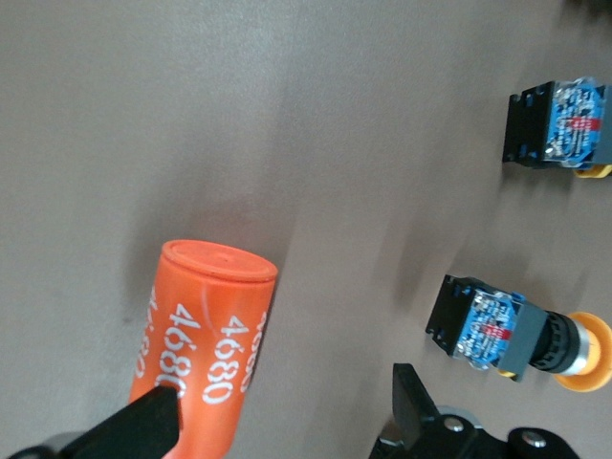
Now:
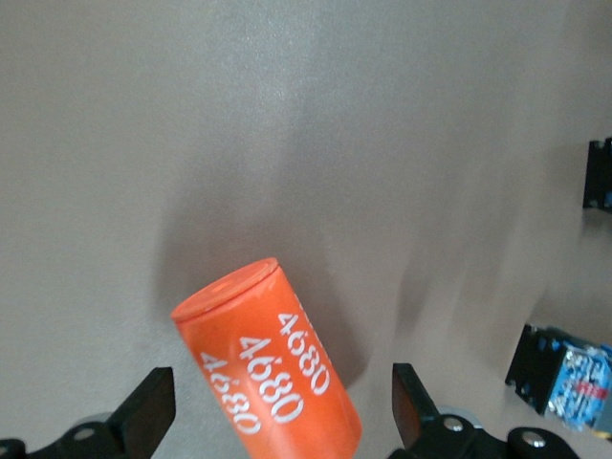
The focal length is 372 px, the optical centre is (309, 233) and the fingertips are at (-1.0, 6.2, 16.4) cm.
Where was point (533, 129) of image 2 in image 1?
[456, 81]
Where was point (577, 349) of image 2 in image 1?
[486, 294]
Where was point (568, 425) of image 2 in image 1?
[475, 364]
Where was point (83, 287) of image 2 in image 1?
out of view
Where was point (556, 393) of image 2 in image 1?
[464, 335]
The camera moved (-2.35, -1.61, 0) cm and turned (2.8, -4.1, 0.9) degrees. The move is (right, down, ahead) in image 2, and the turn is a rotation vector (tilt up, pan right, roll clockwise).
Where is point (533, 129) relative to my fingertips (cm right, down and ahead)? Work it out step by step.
In image 1: (456, 81)
Lens distortion: small
Without the rotation = (456, 81) rotated by (-2.8, 4.1, -0.9) degrees = (482, 95)
Parallax in x = 482 − 533 = -51 px
Pixels from centre = 482 − 309 = 173 px
Depth = (focal length × move right − pixels from centre × move ahead) ÷ parallax = (372 × (-2.35) − 173 × 0) ÷ (-51) = (-874.2 − 0) ÷ (-51) = -874.2 ÷ (-51) = 17.1 cm
Right of the camera = (x − centre x) × depth ÷ focal length = (533 − 309) × 17.1 ÷ 372 = 10.3 cm
Down from the camera = (y − centre y) × depth ÷ focal length = (129 − 233) × 17.1 ÷ 372 = -4.8 cm
From the fingertips = (right, down, depth) − fingertips = (10.3, -4.8, 17.1) − (-1.0, 6.2, 16.4) = (11.3, -11.0, 0.7) cm
Is that point where the fingertips would close? no
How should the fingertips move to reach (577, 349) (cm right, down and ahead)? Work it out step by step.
In image 1: (486, 294)
Lens distortion: small
Without the rotation = (486, 294) rotated by (-2.8, 4.1, -0.9) degrees = (523, 312)
Parallax in x = 523 − 577 = -54 px
Pixels from centre = 523 − 309 = 214 px
Depth = (focal length × move right − pixels from centre × move ahead) ÷ parallax = (372 × (-2.35) − 214 × 0) ÷ (-54) = (-874.2 − 0) ÷ (-54) = -874.2 ÷ (-54) = 16.2 cm
Right of the camera = (x − centre x) × depth ÷ focal length = (577 − 309) × 16.2 ÷ 372 = 11.7 cm
Down from the camera = (y − centre y) × depth ÷ focal length = (349 − 233) × 16.2 ÷ 372 = 5.1 cm
From the fingertips = (right, down, depth) − fingertips = (11.7, 5.1, 16.2) − (-1.0, 6.2, 16.4) = (12.7, -1.1, -0.2) cm
Is that point where the fingertips would close? no
